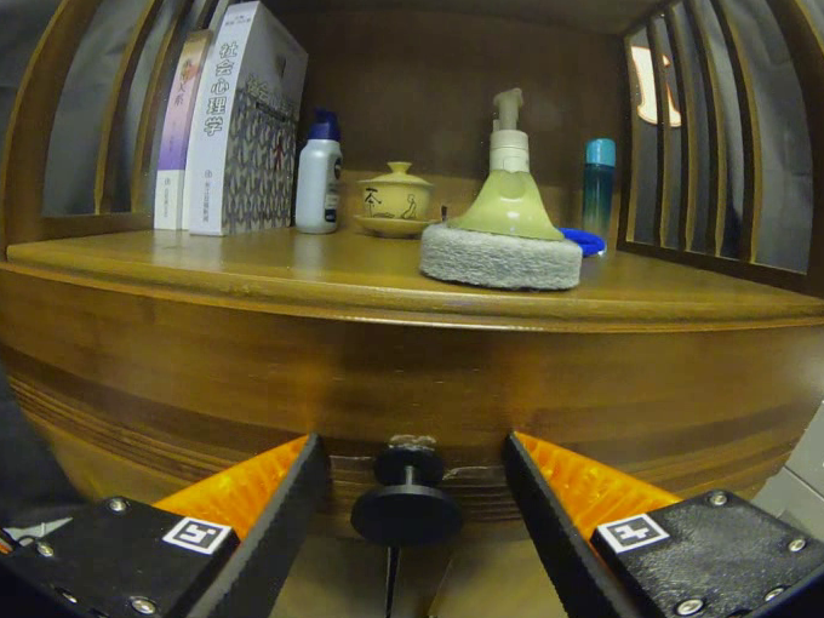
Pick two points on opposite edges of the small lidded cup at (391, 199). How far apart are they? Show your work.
True size: about 6.7 cm
Endpoints: (360, 199), (431, 199)
Size in pixels = 431 - 360 = 71 px
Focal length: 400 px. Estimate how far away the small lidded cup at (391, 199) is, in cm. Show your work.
Distance = focal length * true size / size in pixels = 400 * 6.7 / 71 = 37.7 cm
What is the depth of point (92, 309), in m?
0.141
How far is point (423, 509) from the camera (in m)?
0.104
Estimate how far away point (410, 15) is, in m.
0.429
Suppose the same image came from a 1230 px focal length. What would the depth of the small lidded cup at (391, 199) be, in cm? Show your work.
Distance = focal length * true size / size in pixels = 1230 * 6.7 / 71 = 116.1 cm
